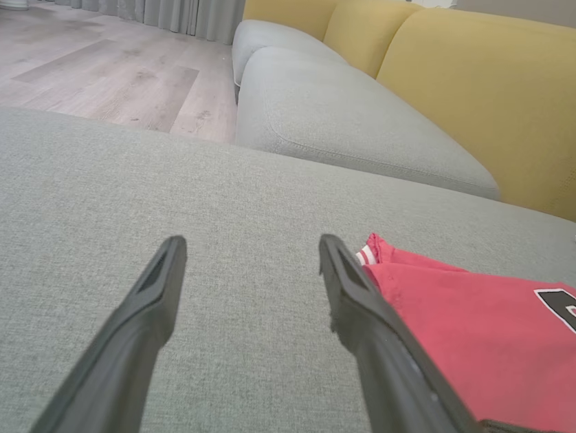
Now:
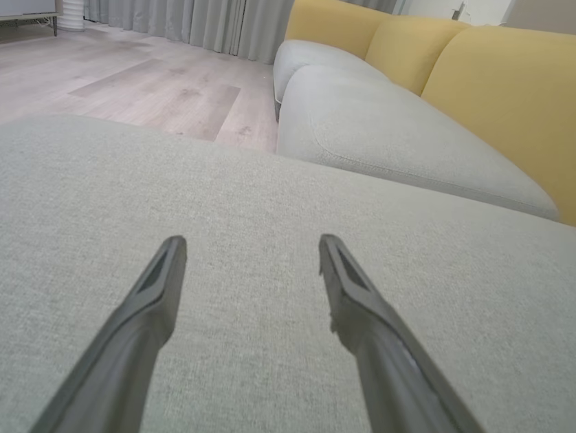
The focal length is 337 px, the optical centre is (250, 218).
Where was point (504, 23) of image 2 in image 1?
[454, 5]
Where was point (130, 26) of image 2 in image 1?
[79, 4]
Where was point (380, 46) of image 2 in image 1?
[337, 27]
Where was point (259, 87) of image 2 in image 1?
[218, 69]
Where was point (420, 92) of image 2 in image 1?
[375, 74]
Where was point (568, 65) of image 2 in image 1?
[509, 48]
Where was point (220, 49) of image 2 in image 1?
[177, 29]
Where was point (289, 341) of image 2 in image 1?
[227, 339]
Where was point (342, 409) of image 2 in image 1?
[277, 402]
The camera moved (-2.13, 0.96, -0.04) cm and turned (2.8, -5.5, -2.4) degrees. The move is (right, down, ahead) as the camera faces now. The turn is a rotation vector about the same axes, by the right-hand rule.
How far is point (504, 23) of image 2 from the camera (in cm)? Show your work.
Match in image 1: (454, 5)
Lens distortion: too large to triangulate
Estimated depth: about 152.7 cm
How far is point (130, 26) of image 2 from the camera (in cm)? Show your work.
Match in image 1: (79, 4)
Lens distortion: too large to triangulate
Estimated depth: about 344.5 cm
